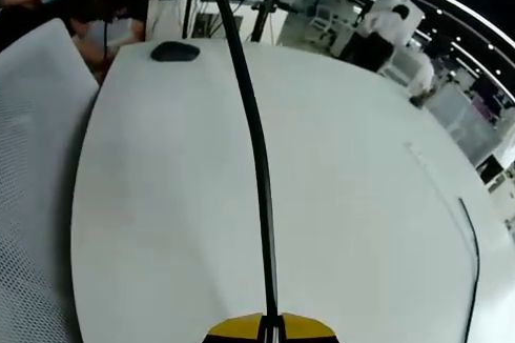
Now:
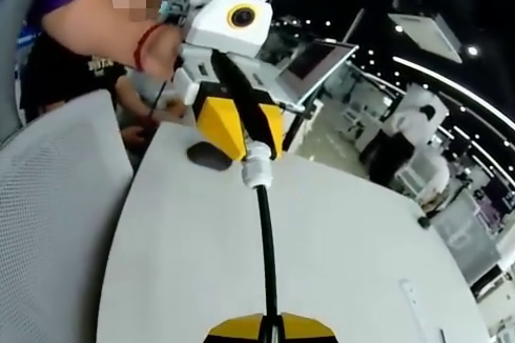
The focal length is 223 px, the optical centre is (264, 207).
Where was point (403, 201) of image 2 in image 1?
[391, 84]
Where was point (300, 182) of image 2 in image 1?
[276, 62]
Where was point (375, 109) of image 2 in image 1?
[346, 18]
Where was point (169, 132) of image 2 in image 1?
[131, 48]
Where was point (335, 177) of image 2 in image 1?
[313, 59]
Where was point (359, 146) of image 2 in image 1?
[335, 52]
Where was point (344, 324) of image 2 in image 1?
[359, 178]
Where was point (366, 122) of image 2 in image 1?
[337, 28]
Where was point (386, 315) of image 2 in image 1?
[401, 174]
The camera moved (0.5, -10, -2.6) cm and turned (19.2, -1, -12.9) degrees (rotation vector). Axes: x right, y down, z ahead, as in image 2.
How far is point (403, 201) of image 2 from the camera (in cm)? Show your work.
Match in image 1: (391, 84)
Lens distortion: too large to triangulate
Depth ~ 87.5 cm
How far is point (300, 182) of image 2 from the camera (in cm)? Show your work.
Match in image 1: (276, 62)
Lens distortion: too large to triangulate
Depth ~ 56.4 cm
